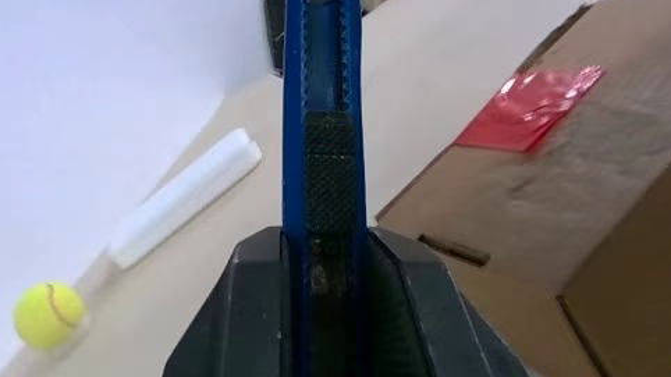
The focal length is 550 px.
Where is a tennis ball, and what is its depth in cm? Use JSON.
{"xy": [49, 310], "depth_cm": 50.3}
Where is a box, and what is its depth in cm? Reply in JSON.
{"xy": [590, 244], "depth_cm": 12.7}
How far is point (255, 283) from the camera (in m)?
0.07
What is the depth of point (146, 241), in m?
0.55
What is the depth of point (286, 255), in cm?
8.3
